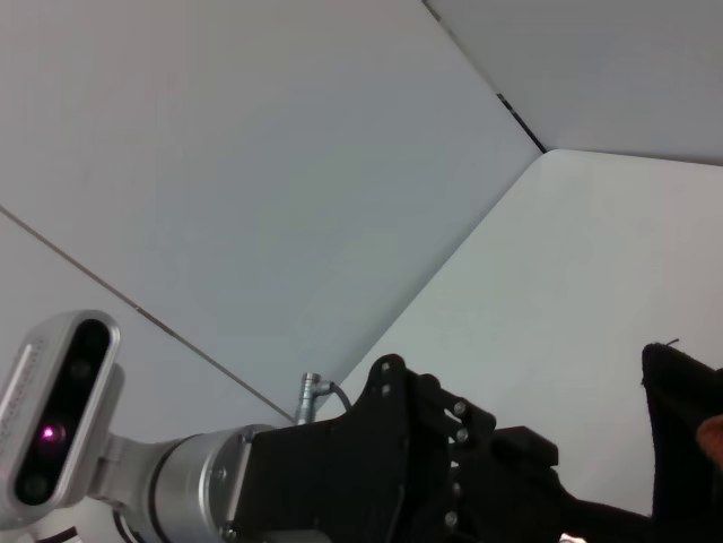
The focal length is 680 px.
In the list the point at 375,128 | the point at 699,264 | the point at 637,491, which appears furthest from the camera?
the point at 375,128

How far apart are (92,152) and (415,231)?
35.3 centimetres

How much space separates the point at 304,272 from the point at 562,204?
0.927 feet

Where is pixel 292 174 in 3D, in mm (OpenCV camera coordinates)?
(-81, -104, 721)

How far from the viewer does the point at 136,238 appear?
671mm

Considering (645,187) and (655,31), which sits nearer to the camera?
(655,31)

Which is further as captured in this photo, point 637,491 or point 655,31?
point 655,31

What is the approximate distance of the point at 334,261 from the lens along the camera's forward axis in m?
0.762

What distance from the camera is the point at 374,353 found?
2.534 feet

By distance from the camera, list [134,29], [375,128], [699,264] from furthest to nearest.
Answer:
[375,128]
[134,29]
[699,264]

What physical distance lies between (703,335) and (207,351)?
0.474 m

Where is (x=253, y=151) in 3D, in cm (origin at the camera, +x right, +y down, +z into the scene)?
(-11.8, -12.5, 69.9)

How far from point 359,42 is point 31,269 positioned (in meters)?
0.394

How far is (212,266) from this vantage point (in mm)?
708

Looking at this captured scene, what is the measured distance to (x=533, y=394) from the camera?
21.76 inches

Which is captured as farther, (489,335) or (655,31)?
(489,335)

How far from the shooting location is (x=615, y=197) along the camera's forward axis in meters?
0.654

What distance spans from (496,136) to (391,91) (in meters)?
0.149

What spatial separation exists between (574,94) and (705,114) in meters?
0.148

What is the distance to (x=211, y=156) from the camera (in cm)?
68.3

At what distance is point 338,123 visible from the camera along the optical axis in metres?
0.729

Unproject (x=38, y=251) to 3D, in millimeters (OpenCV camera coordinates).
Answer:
(-307, -20, 642)

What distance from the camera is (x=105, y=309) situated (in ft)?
2.221
